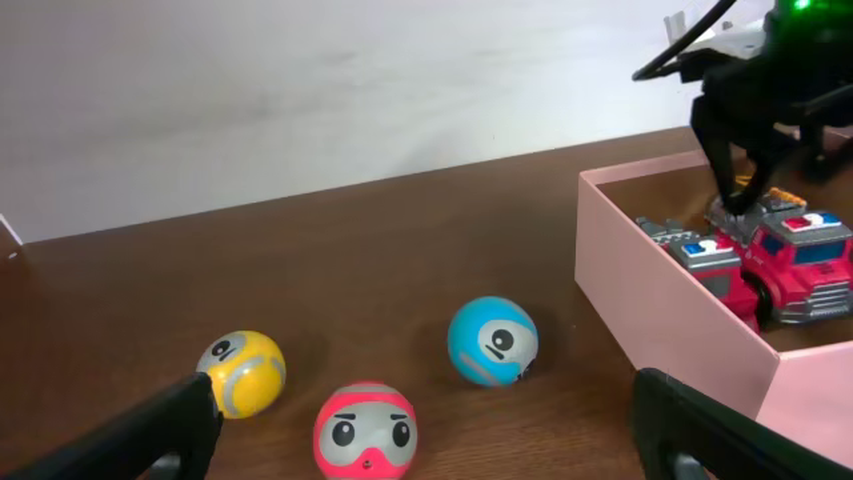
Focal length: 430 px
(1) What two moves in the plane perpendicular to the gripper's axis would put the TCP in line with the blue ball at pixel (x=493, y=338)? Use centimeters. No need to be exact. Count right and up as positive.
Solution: [4, -10]
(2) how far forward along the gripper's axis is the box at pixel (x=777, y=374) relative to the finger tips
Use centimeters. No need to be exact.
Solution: 6
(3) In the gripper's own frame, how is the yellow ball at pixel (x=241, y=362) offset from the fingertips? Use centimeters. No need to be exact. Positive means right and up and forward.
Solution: [-12, -12, 14]
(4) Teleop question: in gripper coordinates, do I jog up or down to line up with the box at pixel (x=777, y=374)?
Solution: down
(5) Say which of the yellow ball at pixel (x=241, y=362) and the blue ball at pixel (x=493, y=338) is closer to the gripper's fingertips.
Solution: blue ball
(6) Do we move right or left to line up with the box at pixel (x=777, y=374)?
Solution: right
